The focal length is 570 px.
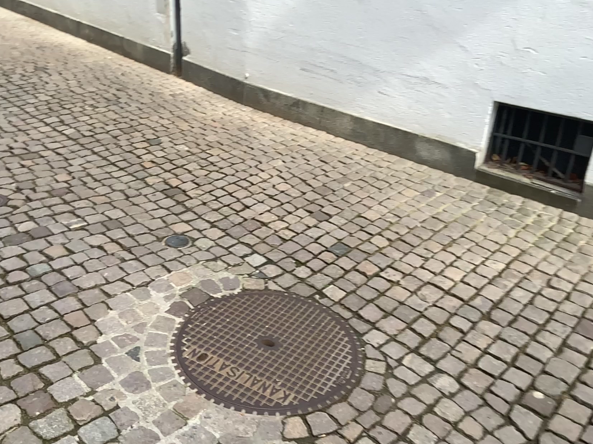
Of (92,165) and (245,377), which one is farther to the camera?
(92,165)

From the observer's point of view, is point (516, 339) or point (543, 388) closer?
point (543, 388)

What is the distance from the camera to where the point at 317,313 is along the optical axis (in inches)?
95.1

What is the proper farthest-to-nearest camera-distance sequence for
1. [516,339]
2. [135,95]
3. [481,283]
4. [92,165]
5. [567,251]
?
[135,95] → [92,165] → [567,251] → [481,283] → [516,339]

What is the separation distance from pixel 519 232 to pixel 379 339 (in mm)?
1205

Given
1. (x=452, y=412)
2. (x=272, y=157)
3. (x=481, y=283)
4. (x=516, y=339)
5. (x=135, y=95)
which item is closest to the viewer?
(x=452, y=412)

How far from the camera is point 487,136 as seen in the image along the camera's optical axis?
11.4 ft

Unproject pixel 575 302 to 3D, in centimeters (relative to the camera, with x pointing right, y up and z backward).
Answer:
(124, -36, -252)

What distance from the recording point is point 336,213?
3176mm

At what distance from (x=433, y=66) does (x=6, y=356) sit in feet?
9.30

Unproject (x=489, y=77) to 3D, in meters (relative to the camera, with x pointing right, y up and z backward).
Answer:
(1.13, 0.85, -3.34)

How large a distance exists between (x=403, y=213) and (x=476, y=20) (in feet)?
3.99

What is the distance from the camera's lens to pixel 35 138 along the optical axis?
12.5 feet

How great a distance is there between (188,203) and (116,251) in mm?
624

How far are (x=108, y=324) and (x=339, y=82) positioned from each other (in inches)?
101

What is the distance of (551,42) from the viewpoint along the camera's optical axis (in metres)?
3.08

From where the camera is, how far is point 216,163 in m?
3.68

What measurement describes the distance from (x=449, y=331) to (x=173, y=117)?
2.87 metres

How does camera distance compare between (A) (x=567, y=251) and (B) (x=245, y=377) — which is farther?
(A) (x=567, y=251)

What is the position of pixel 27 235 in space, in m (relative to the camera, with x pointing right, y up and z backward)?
(-1.26, -0.06, -2.69)

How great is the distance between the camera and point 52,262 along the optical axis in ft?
8.23

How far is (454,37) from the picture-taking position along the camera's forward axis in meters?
3.42

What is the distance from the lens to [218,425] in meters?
1.81
